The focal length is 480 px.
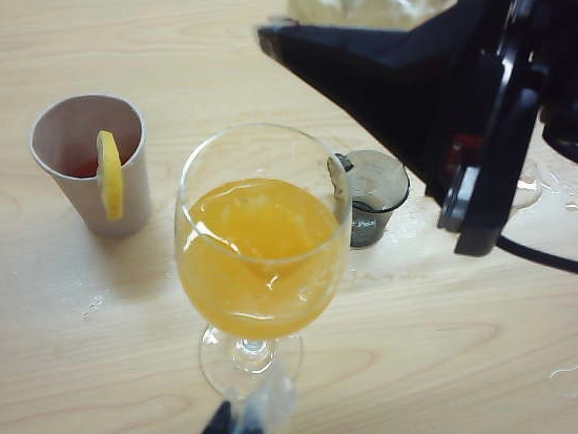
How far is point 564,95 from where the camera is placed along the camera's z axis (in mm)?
141

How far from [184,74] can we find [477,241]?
41.4 centimetres

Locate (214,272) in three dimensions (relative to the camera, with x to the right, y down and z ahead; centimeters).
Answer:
(-2.9, 2.2, 18.4)

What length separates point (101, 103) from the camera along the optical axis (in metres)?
0.337

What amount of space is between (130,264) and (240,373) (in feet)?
0.396

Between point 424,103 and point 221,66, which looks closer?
point 424,103

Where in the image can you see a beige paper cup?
(96, 161)

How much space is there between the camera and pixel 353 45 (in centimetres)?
15.8

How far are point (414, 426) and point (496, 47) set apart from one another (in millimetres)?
268

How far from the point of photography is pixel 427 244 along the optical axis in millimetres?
405

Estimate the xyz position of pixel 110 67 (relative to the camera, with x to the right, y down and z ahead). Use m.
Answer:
(-0.178, -0.149, 0.480)

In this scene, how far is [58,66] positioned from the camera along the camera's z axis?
474 millimetres

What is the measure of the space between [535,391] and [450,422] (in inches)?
2.80

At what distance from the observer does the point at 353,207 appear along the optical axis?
0.348m

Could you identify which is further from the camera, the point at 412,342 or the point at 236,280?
the point at 412,342

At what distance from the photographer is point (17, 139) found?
42.1 centimetres

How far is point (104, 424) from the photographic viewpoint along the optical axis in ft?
1.005

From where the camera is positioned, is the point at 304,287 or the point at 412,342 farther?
the point at 412,342
